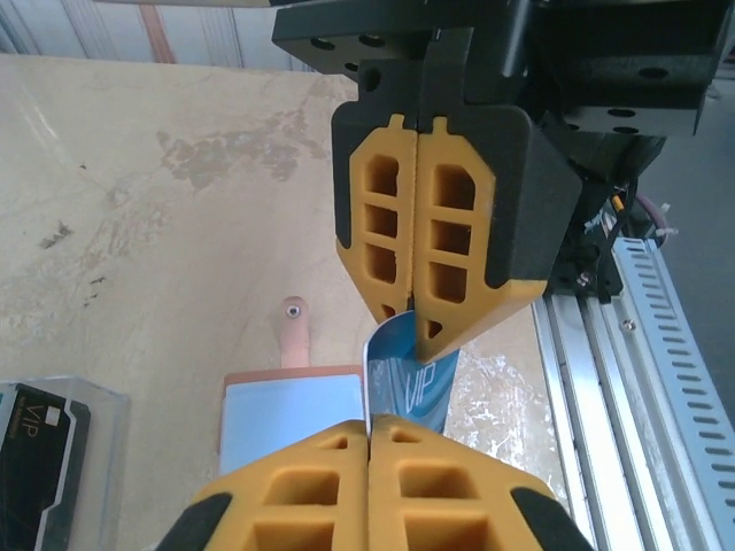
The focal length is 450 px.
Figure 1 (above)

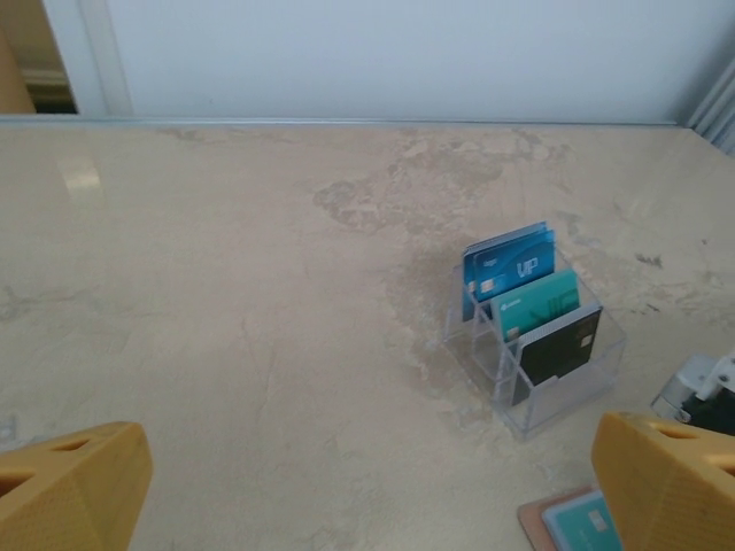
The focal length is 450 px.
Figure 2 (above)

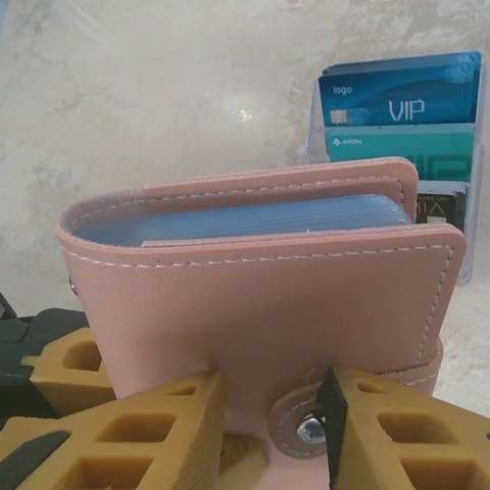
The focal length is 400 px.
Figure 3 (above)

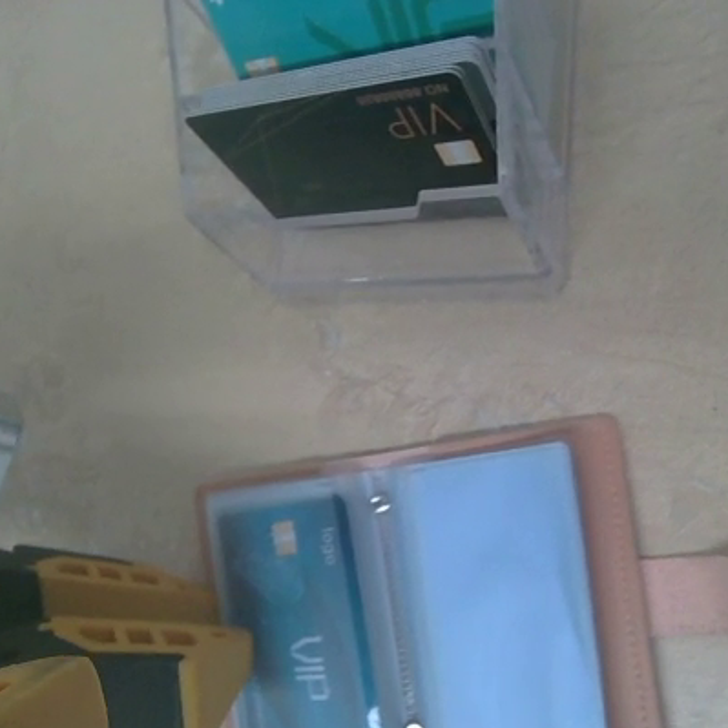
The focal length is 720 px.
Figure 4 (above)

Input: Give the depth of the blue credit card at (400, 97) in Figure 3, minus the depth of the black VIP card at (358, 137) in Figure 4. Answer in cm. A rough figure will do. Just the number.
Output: 5
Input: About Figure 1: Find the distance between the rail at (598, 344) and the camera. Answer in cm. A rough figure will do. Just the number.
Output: 36
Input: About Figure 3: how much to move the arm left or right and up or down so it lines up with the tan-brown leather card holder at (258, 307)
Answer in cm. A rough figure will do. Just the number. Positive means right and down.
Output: +0, -3
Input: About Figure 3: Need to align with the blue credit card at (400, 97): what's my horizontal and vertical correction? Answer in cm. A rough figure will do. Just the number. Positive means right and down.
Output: +7, -4
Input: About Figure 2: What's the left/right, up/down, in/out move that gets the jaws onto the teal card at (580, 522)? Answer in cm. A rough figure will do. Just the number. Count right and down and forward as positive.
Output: +14, +19, +11
